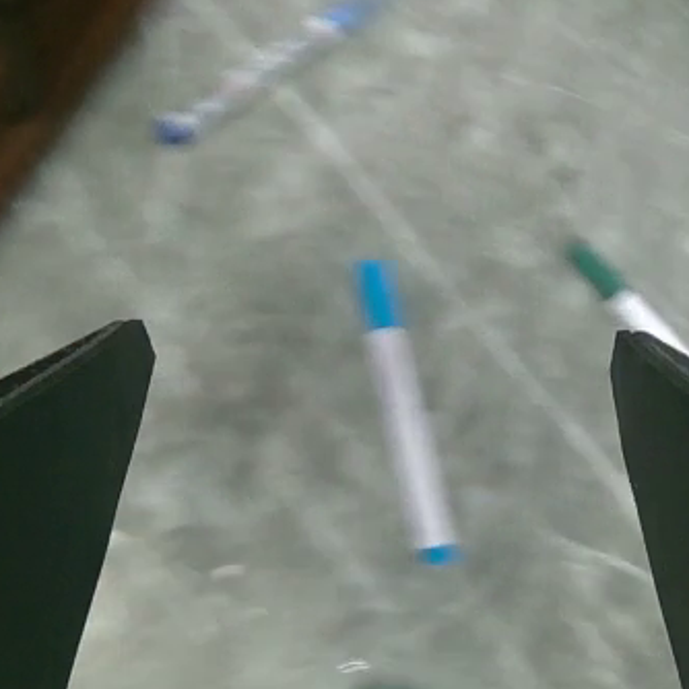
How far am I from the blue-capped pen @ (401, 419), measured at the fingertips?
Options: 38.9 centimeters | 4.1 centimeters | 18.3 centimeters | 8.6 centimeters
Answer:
18.3 centimeters
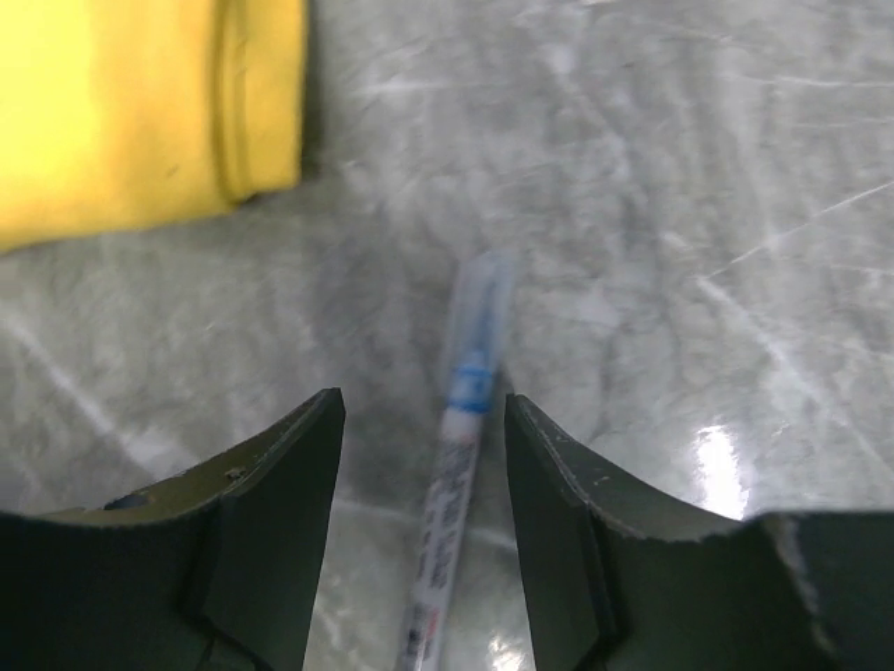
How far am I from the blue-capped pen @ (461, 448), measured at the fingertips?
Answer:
1.6 centimeters.
